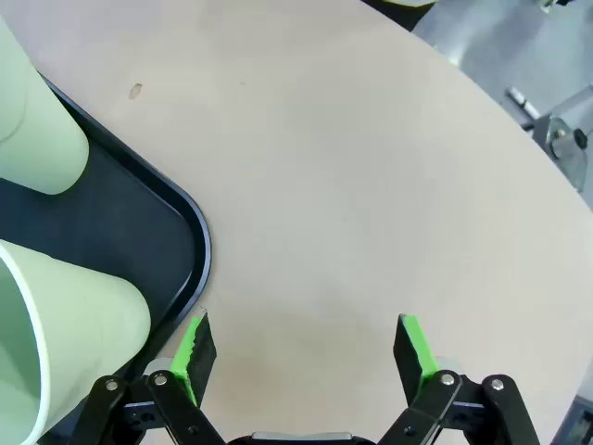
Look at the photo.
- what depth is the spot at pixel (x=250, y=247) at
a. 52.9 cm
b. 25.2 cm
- b.
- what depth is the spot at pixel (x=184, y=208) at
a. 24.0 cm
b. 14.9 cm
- a.
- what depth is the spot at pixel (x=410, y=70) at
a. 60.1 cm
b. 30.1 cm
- b.
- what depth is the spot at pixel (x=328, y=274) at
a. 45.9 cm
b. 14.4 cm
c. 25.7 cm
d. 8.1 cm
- c.
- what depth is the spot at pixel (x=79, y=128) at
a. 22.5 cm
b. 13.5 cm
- a.
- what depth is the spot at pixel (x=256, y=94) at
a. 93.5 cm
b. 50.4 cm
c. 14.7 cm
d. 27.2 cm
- d.
